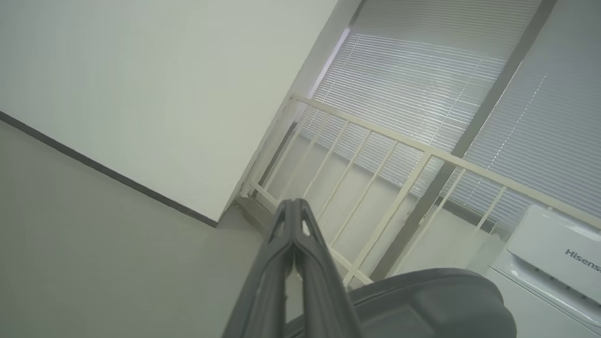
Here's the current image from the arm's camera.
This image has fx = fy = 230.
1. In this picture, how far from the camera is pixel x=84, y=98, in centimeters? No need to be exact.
About 115 centimeters
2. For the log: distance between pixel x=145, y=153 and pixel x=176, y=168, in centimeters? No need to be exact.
About 18 centimeters
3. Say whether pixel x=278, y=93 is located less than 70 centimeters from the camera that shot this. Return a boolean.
False
